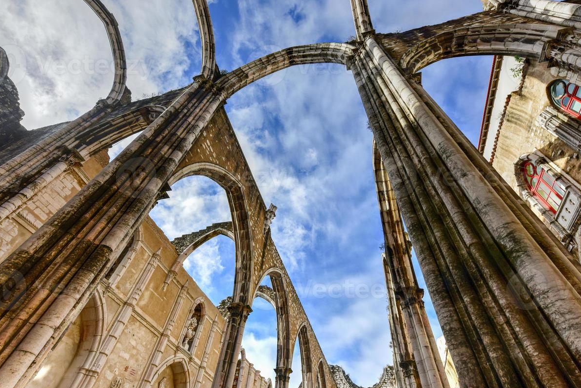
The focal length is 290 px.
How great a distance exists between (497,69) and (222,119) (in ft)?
30.3

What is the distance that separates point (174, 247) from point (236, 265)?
3352 millimetres

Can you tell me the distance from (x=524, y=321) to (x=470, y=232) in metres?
0.85

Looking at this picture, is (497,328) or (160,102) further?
(160,102)

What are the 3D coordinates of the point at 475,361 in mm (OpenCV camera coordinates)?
(1451, 1309, 2222)

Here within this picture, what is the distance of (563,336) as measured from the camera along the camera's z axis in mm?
1739

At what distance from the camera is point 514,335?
2070mm

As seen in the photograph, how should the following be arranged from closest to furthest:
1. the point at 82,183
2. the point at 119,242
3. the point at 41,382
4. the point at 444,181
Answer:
the point at 444,181
the point at 119,242
the point at 41,382
the point at 82,183

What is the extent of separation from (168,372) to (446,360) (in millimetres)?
17745

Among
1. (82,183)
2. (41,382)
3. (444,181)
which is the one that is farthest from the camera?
(82,183)

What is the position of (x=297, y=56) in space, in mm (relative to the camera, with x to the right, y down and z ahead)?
(229, -4401, 9199)

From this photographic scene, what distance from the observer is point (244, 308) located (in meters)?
9.59

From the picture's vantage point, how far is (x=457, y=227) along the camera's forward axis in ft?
9.19

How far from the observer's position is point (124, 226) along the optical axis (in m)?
4.05

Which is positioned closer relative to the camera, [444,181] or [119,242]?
[444,181]

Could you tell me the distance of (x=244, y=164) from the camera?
11.3 metres

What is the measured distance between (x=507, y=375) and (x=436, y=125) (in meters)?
2.81

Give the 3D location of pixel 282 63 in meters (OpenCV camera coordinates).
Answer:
(-0.26, -4.17, 9.22)

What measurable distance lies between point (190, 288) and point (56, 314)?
1004 centimetres

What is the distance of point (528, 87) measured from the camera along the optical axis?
8077 millimetres

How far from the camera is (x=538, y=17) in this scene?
6.29m

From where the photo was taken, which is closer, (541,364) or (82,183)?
(541,364)

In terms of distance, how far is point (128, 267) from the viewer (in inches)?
376
